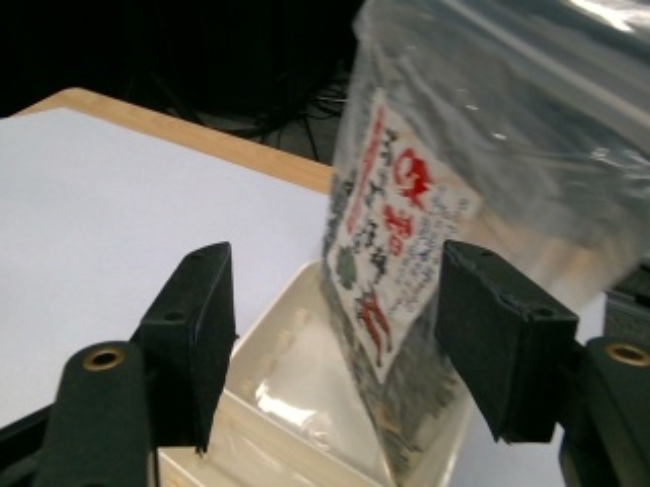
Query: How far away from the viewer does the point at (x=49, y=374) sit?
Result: 0.327 m
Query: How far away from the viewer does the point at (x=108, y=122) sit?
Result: 0.587 m
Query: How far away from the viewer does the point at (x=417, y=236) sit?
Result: 0.198 m
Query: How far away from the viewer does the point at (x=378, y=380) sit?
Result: 0.238 m
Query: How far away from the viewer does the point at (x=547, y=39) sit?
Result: 0.133 m
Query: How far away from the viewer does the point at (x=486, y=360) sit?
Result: 0.081 m
